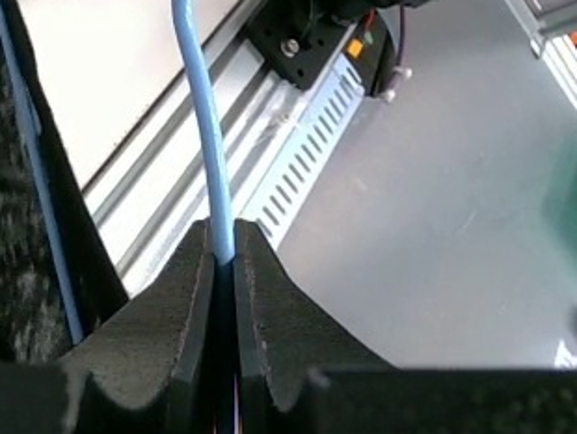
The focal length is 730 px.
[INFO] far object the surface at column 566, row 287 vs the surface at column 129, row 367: surface at column 566, row 287
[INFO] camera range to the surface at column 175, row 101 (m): 0.47
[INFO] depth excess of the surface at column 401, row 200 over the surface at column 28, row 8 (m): 0.21
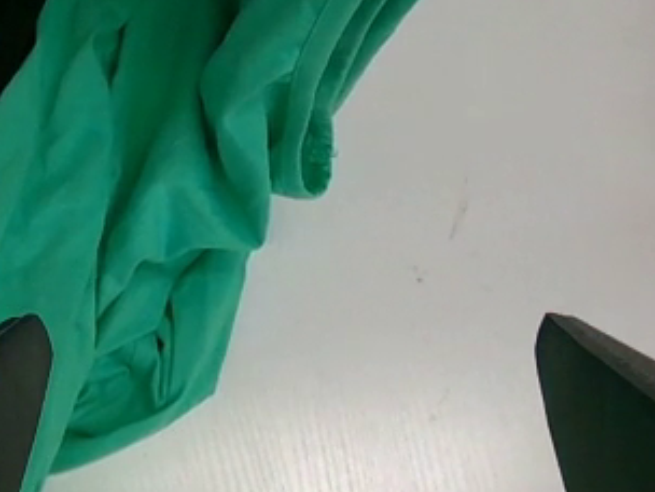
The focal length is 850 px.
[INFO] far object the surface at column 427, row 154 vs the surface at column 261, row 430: surface at column 427, row 154
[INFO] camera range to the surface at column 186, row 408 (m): 0.39
